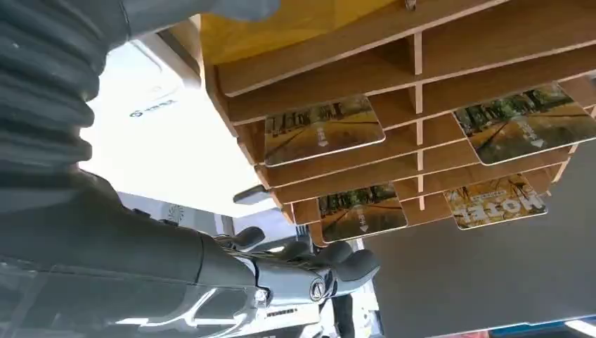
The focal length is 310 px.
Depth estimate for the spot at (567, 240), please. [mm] 307 mm
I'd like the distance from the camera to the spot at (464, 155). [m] 0.21 m
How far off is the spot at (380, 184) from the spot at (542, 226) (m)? 0.23 m
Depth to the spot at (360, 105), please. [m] 0.15 m
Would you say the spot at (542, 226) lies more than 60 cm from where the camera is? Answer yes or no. No
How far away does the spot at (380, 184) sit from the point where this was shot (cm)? 22 cm
